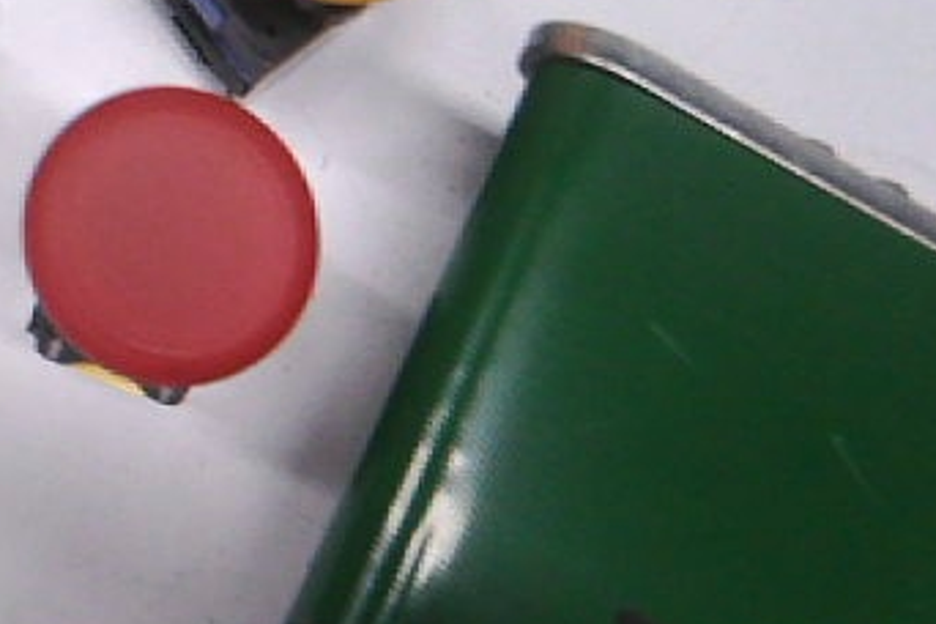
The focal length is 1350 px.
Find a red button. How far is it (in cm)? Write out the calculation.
Pixel: (173, 236)
Opposite edges: (124, 95), (218, 378)
Span in pixels = √((218 − 124)² + (378 − 95)²) = 298 px
True span ≈ 3.8 cm
Distance from the camera = focal length × true span / span in pixels = 1350 × 3.8 / 298 = 17.2 cm
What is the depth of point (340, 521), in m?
0.193
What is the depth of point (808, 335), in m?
0.198
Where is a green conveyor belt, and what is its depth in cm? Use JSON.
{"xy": [762, 598], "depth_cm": 19.9}
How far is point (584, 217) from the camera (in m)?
0.190
